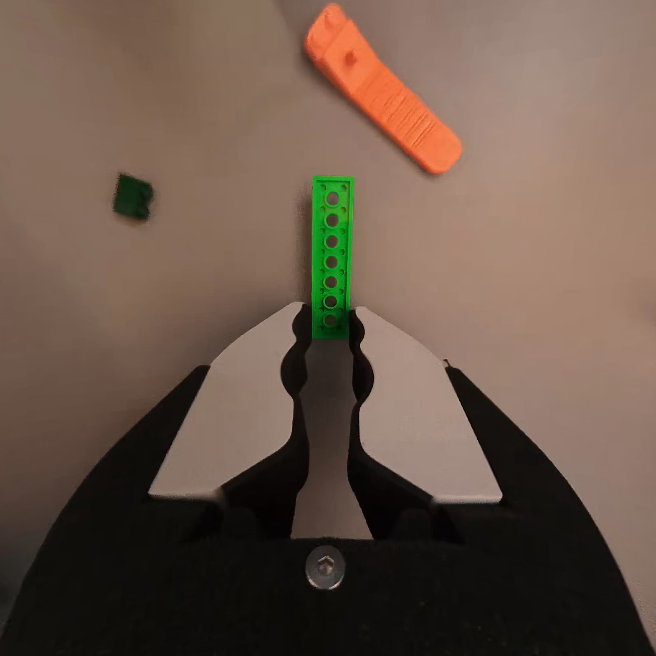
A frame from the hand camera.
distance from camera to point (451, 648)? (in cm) roughly 4.1 centimeters
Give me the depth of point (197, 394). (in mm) roughly 84 millimeters
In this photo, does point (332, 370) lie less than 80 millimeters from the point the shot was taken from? no
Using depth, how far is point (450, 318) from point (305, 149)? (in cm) roughly 9.7 centimeters
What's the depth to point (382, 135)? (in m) roughly 0.141 meters
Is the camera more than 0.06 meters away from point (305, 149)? yes
